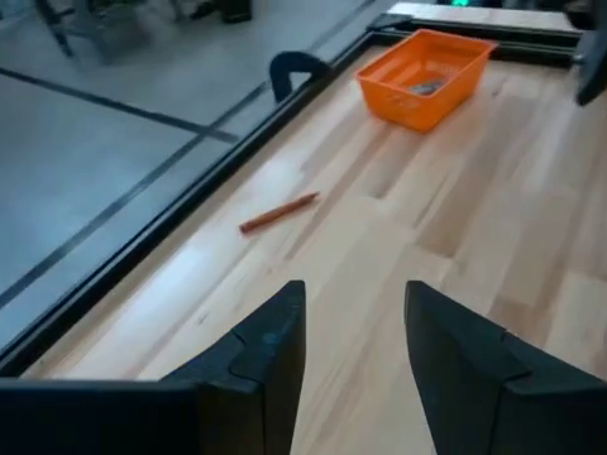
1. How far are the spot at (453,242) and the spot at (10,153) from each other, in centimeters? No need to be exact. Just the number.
291
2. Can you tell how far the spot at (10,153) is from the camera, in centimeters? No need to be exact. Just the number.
253
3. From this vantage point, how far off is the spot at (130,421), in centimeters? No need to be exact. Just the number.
4
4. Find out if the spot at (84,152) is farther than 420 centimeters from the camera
No
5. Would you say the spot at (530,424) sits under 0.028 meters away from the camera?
No
